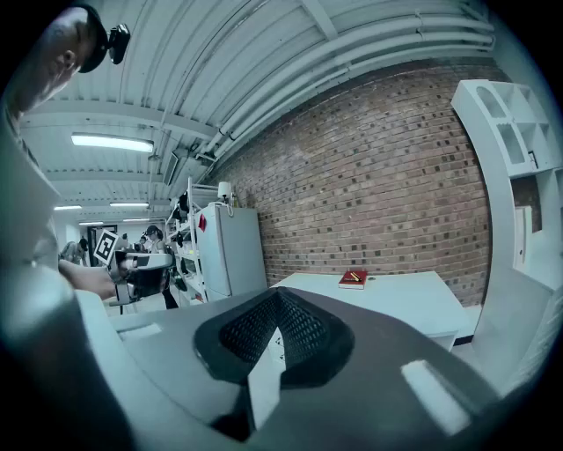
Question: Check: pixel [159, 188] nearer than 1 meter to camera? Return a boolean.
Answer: false

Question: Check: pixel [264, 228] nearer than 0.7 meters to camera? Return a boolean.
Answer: false

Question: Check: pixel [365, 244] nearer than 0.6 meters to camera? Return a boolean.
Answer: false

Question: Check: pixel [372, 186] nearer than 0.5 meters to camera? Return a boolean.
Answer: false

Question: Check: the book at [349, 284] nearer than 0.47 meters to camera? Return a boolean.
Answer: false

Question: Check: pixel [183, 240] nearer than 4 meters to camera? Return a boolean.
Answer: true

